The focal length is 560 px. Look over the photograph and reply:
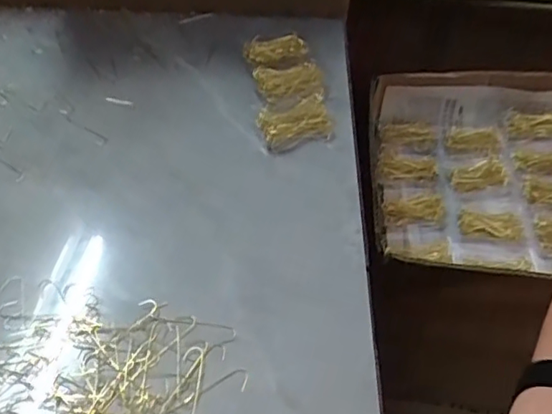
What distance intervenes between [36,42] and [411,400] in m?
0.66

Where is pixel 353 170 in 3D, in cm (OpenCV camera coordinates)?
(6.9, -3.2, 49.9)

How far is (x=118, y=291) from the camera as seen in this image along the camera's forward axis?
16.07 inches

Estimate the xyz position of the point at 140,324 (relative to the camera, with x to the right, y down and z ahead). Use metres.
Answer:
(-0.093, 0.081, 0.388)

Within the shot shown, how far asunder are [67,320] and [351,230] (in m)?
0.23

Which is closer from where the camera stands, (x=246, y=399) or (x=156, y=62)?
(x=246, y=399)

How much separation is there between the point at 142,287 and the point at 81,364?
0.07 meters

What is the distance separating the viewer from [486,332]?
2.019 ft

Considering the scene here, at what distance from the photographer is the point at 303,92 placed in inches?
22.62

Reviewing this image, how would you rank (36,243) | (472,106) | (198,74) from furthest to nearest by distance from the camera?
(472,106) > (198,74) > (36,243)

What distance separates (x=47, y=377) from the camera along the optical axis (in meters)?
0.36

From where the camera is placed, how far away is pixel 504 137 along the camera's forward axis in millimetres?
765

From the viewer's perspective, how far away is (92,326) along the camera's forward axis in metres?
0.39

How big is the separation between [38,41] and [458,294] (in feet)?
1.85

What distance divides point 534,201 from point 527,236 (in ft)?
0.19

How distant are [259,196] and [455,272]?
0.20 m

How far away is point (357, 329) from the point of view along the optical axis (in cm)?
39.0

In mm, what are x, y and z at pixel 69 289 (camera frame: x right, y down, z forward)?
(-152, 61, 413)

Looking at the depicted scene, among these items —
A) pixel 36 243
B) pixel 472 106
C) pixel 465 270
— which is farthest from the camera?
pixel 472 106

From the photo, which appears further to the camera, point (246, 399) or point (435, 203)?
point (435, 203)

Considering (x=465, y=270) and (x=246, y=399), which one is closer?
(x=246, y=399)

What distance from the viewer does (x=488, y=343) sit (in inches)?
24.95

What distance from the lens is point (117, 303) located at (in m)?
0.40
